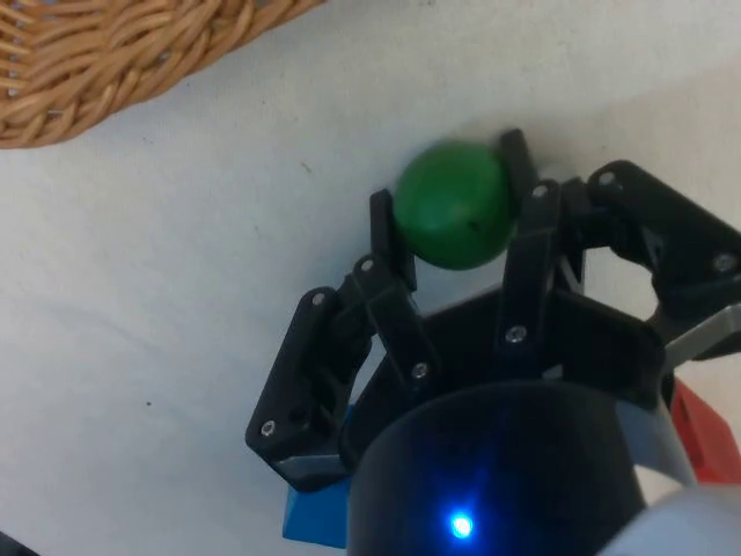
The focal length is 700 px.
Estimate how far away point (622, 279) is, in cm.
28.8
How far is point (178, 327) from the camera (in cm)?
32.1
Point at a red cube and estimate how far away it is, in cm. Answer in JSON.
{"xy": [709, 434], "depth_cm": 31.7}
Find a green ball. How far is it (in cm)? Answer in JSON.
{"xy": [455, 204], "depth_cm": 22.4}
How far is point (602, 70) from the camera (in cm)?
23.0
